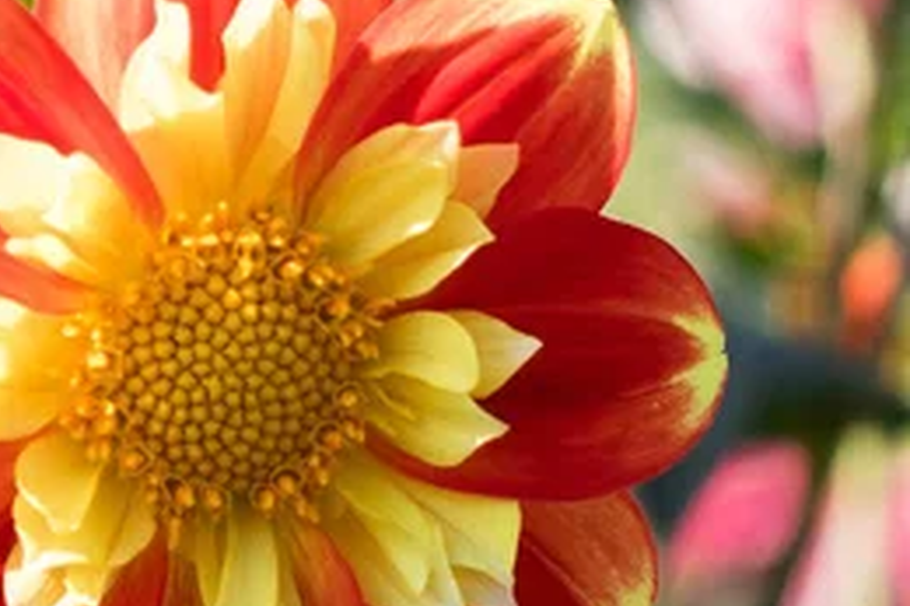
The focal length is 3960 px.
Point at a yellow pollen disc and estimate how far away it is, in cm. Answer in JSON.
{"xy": [225, 369], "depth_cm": 38.4}
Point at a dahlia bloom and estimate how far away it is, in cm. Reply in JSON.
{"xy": [208, 355], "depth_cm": 38.3}
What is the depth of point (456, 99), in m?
0.366
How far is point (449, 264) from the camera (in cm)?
36.0
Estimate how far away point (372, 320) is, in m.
0.379
